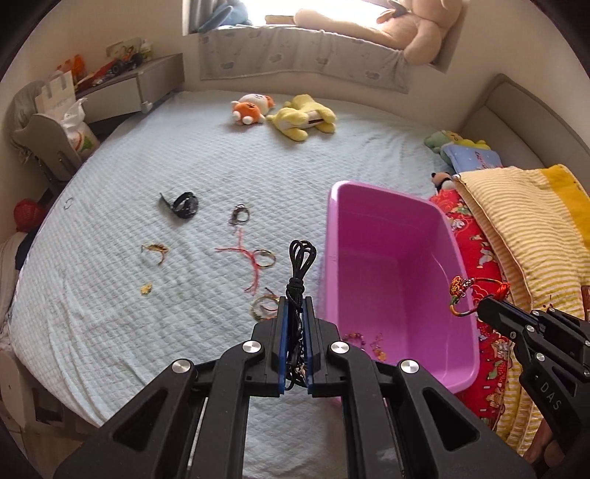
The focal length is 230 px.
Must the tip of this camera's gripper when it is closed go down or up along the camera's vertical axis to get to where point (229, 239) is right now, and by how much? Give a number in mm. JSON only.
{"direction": "up", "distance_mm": 52}

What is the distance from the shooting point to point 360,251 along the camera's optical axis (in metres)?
0.519

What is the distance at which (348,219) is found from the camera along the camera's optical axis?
443 millimetres

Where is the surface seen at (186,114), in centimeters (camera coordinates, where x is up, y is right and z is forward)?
(60.0, -49.8, 81.4)

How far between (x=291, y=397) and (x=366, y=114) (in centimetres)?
120.2

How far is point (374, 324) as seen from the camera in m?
0.435

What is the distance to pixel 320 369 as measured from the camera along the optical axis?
7.0 cm

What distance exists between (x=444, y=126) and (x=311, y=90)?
864 millimetres

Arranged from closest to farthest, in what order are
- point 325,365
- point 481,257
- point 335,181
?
point 325,365 < point 481,257 < point 335,181

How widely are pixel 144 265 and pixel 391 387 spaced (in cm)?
53.3

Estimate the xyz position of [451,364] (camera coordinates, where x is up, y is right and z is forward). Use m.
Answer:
(-0.197, 0.260, 0.271)

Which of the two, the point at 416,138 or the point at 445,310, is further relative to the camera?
the point at 416,138

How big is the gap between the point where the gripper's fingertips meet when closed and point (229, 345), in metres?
0.315

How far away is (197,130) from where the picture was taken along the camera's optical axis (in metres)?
0.739

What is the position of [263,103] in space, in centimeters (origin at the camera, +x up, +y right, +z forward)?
(58.2, -12.8, 78.0)

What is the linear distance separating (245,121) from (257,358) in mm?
867

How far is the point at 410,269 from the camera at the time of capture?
0.473 meters

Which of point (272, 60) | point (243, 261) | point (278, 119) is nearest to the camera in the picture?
point (243, 261)

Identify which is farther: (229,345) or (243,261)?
(243,261)

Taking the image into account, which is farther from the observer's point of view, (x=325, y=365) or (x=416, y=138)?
(x=416, y=138)

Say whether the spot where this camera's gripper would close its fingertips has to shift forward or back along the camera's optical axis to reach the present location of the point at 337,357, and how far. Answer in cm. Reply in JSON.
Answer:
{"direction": "back", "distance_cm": 5.8}

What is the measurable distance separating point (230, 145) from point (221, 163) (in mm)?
102

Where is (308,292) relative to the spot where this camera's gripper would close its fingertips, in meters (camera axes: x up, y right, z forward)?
(-0.059, 0.026, 0.328)

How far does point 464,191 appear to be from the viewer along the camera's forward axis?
430mm

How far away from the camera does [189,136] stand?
0.714 metres

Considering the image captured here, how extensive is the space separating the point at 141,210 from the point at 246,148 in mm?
390

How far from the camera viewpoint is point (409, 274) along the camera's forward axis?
0.473m
